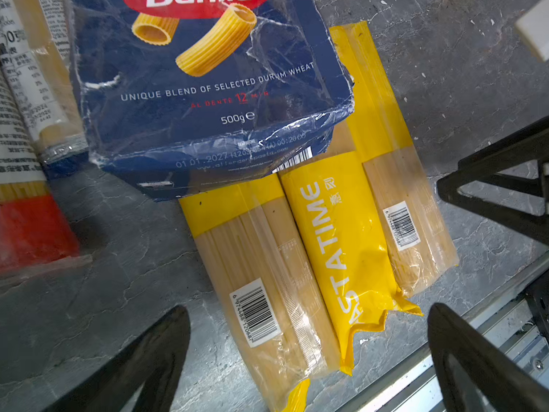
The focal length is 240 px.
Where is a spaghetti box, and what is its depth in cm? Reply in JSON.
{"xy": [212, 87], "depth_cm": 14.0}
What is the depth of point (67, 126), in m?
0.164
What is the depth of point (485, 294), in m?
0.281
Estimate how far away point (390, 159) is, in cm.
24.2
